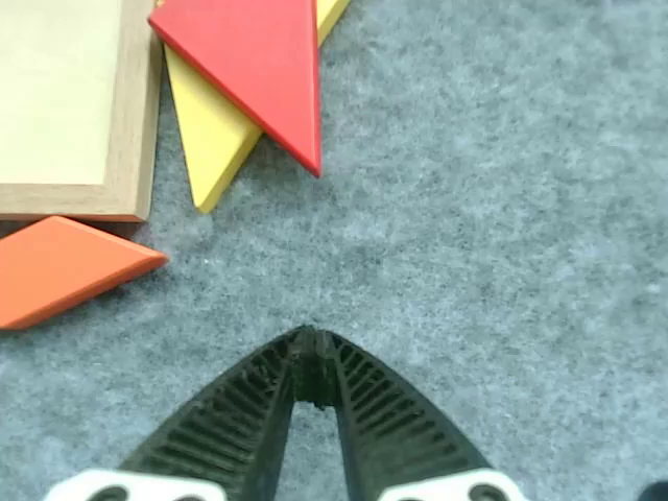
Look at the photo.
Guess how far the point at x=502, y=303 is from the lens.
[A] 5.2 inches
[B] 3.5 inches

A

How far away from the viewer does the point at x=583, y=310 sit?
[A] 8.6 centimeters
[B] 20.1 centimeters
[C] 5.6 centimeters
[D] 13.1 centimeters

D

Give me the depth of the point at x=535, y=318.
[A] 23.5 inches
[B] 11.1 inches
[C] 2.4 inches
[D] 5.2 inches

D

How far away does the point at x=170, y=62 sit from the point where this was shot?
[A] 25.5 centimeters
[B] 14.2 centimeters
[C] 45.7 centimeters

B

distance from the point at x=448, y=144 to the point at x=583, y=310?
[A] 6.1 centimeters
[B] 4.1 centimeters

A

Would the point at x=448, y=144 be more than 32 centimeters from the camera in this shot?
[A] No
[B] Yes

A

